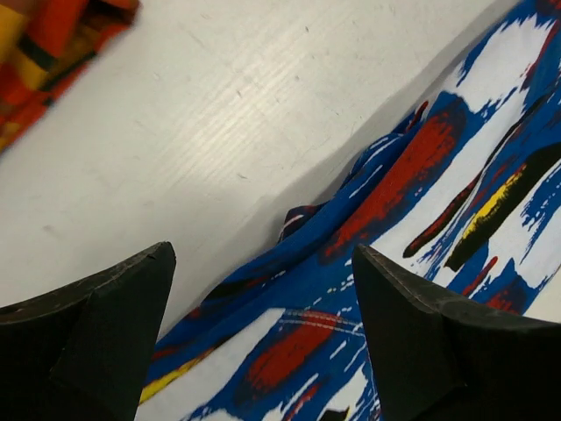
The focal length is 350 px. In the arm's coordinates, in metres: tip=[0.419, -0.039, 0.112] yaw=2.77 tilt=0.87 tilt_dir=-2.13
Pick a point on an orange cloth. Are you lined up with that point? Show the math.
Orange cloth: at (43, 53)
Going straight down, the gripper lands at: (238, 233)
Error right in the image ≈ -0.105 m
Error up in the image ≈ 0.099 m
Image right, in the arm's axes = (cos(yaw), sin(yaw)) = (cos(2.77), sin(2.77)) = (-0.932, 0.363)
Image up, in the arm's axes = (-sin(yaw), cos(yaw)) = (-0.363, -0.932)
Move = error right × image right + error up × image up = -0.105 × (-0.932, 0.363) + 0.099 × (-0.363, -0.932) = (0.062, -0.130) m
Target = tip + move = (0.419, -0.039) + (0.062, -0.130) = (0.481, -0.169) m
Length of the move = √(0.062² + (-0.130)²) = 0.144 m
Lined up (within 0.02 m)? 0.144 ≥ 0.02, so no
